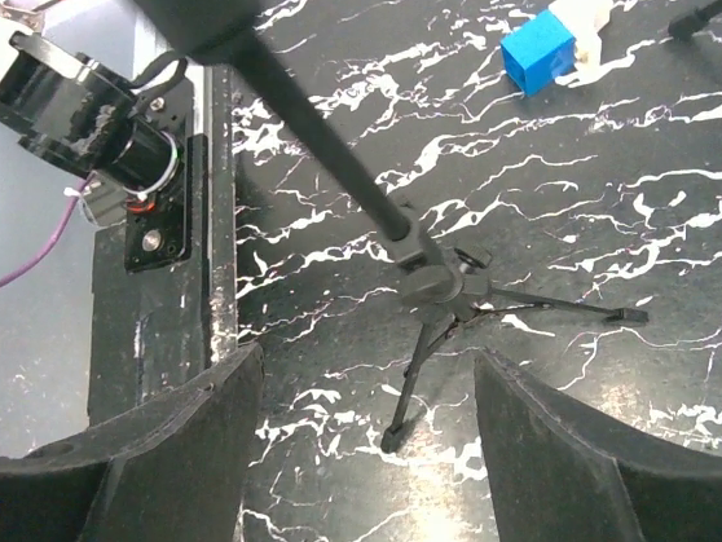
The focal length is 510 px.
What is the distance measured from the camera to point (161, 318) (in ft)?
1.458

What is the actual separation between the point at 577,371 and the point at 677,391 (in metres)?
0.054

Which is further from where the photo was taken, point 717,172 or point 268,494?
point 268,494

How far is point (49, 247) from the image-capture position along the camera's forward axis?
1.698 ft

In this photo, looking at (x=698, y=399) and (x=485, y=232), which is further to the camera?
(x=485, y=232)

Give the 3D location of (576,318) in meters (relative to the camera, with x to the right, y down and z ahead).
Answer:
(0.136, 0.030, 0.315)

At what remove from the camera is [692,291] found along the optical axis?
0.294m

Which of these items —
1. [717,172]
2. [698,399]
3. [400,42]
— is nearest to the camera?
[698,399]

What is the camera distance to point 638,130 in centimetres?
33.6

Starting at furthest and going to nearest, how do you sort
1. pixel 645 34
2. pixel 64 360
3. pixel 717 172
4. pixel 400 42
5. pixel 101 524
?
pixel 64 360
pixel 400 42
pixel 645 34
pixel 717 172
pixel 101 524

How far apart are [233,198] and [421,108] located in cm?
17.9

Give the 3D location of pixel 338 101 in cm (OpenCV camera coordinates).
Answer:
(-1.9, -14.4, 43.9)

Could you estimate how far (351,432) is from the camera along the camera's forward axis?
13.65 inches

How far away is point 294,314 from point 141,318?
154 millimetres

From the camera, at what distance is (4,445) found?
467mm

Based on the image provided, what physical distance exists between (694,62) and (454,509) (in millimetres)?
332

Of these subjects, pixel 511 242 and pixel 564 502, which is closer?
pixel 564 502

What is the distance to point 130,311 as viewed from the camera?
457 mm

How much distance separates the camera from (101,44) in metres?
0.602

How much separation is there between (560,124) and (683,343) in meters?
0.168

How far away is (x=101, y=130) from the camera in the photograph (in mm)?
385

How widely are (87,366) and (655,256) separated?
0.464 meters

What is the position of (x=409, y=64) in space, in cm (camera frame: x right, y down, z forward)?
(4.0, -17.0, 42.3)
